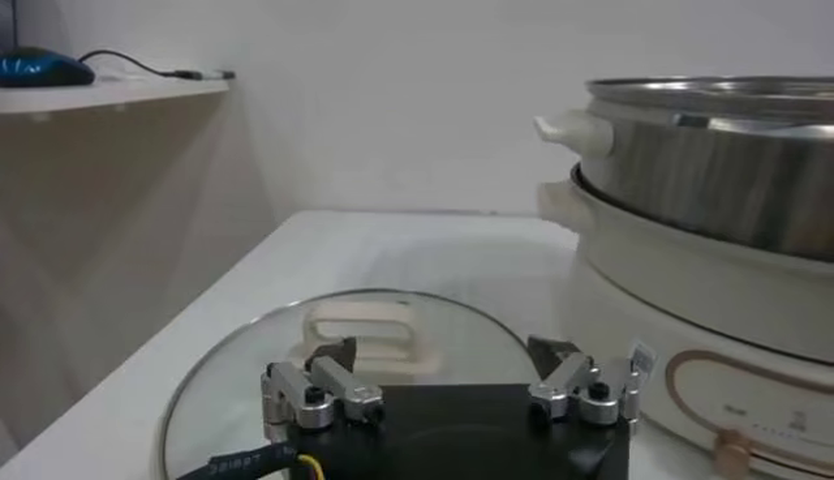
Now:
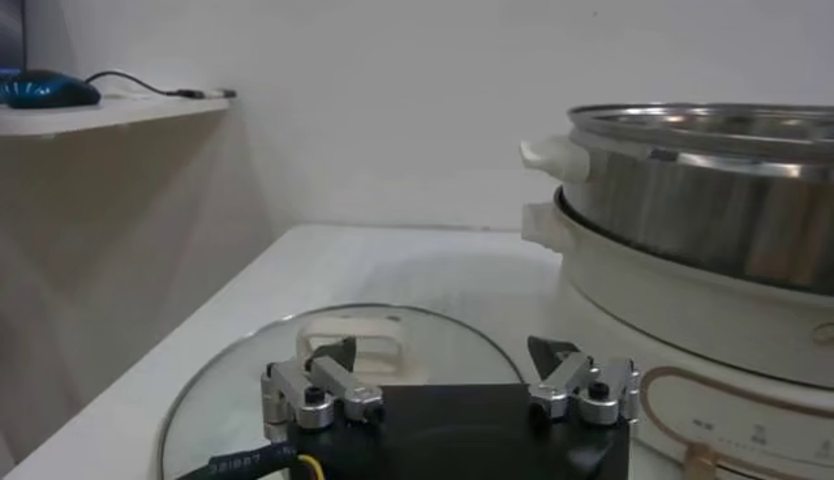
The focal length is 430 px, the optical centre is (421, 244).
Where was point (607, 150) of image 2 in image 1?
[631, 120]
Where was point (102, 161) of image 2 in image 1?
[99, 146]
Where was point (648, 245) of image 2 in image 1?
[676, 221]
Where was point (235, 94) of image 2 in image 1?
[234, 75]
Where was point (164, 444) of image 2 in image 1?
[167, 432]
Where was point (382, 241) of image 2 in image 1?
[387, 226]
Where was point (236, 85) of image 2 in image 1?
[234, 66]
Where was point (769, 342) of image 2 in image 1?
[810, 322]
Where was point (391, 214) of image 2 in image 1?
[396, 198]
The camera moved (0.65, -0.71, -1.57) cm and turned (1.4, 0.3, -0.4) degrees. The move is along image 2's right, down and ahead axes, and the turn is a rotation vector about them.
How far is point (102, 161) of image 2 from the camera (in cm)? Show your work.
Same point in image 1: (99, 146)
Lens distortion: small
Corrected for the turn = (99, 146) rotated by (-1.4, -0.3, 0.4) degrees = (98, 154)
Shift in y = 154 − 161 = -7 px, too small to triangulate
Depth by eye ≈ 74.6 cm
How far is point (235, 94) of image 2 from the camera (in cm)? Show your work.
Same point in image 1: (234, 75)
Lens distortion: small
Corrected for the turn = (234, 75) rotated by (-1.4, -0.3, 0.4) degrees = (234, 85)
Shift in y = 85 − 94 = -9 px, too small to triangulate
Depth by eye ≈ 67.9 cm
